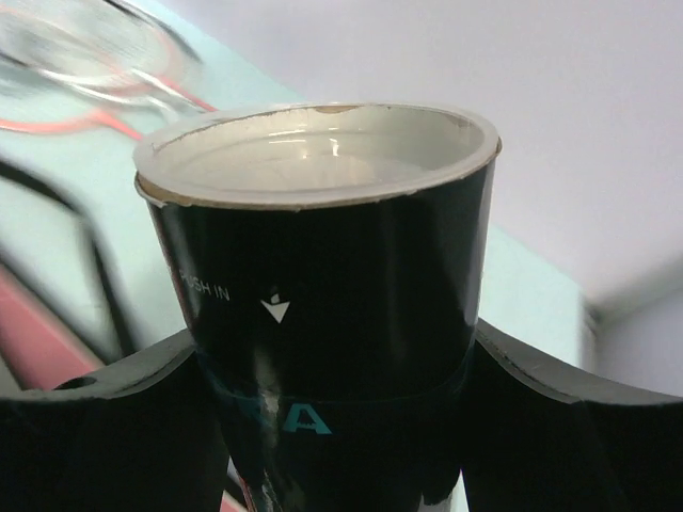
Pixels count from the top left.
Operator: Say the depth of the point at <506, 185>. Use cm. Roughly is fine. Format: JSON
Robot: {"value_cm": 64}
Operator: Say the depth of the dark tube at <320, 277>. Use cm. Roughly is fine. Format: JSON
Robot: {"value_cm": 7}
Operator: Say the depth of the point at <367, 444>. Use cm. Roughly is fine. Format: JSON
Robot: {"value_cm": 8}
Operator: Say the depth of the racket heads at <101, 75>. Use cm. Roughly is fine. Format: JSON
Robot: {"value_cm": 49}
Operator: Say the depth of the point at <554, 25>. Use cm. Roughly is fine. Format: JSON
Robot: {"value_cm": 48}
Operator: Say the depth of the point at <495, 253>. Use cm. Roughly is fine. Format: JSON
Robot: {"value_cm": 61}
